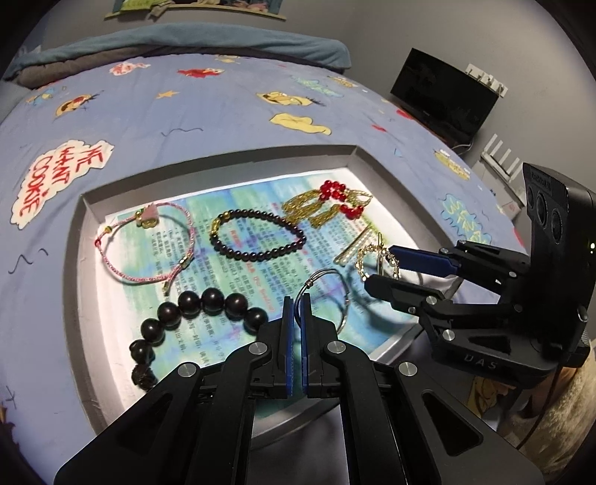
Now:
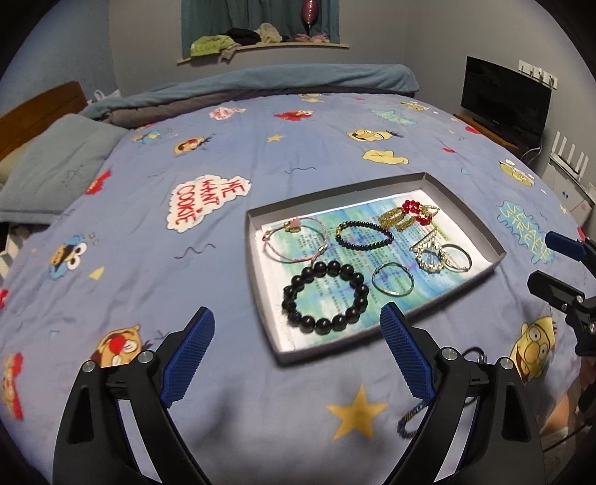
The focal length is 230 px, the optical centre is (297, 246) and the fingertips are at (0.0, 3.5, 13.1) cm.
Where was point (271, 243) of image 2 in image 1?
[112, 247]
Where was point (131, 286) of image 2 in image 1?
out of view
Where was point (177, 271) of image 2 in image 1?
[10, 295]
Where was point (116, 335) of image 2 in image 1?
out of view
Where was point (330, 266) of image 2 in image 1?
[206, 300]
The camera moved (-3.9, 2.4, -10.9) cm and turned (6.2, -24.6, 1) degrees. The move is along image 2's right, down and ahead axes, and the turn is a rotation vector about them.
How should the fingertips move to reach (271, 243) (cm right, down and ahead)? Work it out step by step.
In image 1: (112, 247)
Lens distortion: too large to triangulate
Depth by eye ~ 28.5 cm
Right of the camera = (x - centre x) * depth / focal length = (271 - 297) * 28.5 / 230 = -3.2 cm
Down from the camera = (y - centre y) * depth / focal length = (243 - 246) * 28.5 / 230 = -0.4 cm
From the fingertips = (right, down, depth) - fingertips = (-3.2, -0.4, 28.5) - (0.0, 3.5, 13.1) = (-3.2, -3.9, 15.4) cm
Between the fingers? no
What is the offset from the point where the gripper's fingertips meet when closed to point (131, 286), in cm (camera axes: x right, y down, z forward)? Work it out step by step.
In image 1: out of view, so can't triangulate
Depth by eye ~ 24.4 cm
Right of the camera ~ -22.1 cm
Down from the camera ~ 5.3 cm
From the fingertips = (right, down, depth) - fingertips = (-22.1, 5.3, 24.4) - (0.0, 3.5, 13.1) = (-22.1, 1.8, 11.3) cm
Between the fingers? no
